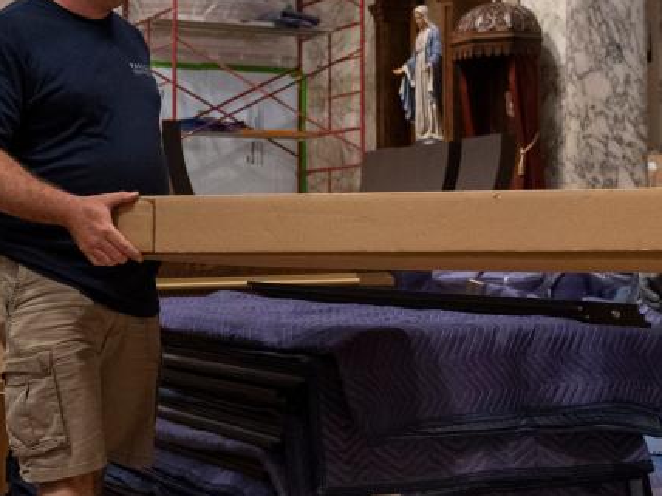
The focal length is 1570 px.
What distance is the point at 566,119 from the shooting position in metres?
10.2

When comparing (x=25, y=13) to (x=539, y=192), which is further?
(x=25, y=13)

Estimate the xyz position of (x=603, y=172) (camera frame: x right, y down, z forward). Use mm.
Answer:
(1776, -494, 10131)

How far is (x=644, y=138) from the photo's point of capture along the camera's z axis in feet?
33.6

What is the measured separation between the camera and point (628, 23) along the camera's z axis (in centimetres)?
1016

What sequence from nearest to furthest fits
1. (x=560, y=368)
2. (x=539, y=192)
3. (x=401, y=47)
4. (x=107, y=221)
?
(x=539, y=192) → (x=107, y=221) → (x=560, y=368) → (x=401, y=47)

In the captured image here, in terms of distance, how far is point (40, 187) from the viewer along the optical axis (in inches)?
102

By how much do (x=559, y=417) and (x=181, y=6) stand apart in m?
11.3

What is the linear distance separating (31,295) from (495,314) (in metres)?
0.97

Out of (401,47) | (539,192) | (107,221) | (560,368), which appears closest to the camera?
(539,192)

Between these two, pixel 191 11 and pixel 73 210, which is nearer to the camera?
pixel 73 210

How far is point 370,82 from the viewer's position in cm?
1376

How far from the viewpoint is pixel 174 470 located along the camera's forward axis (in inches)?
123

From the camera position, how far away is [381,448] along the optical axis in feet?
9.20

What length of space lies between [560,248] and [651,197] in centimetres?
14

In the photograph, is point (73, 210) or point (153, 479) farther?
point (153, 479)

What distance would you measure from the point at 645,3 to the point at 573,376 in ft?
28.1

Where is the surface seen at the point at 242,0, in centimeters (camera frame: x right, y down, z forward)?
(-78, -219, 1405)

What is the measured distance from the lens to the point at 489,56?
10.6 meters

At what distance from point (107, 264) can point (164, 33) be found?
37.7ft

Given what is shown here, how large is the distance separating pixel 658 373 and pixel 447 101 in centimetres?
858

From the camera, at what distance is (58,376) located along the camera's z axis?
8.87ft

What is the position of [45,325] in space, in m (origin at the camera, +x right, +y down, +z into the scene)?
(-0.49, 0.13, 2.71)
